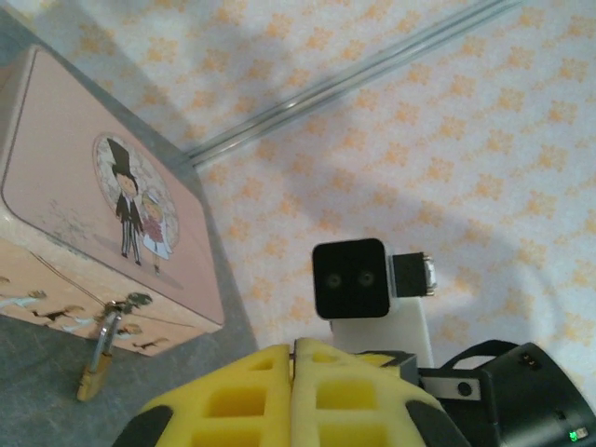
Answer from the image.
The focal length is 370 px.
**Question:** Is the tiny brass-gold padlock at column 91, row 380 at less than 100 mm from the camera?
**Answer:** No

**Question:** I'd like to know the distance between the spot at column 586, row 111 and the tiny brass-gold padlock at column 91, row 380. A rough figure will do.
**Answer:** About 877 mm

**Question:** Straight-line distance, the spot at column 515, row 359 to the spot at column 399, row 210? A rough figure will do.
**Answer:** About 533 mm

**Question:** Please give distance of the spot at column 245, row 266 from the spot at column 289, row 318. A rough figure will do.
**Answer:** About 143 mm

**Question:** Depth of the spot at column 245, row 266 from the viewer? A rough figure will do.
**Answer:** About 781 mm

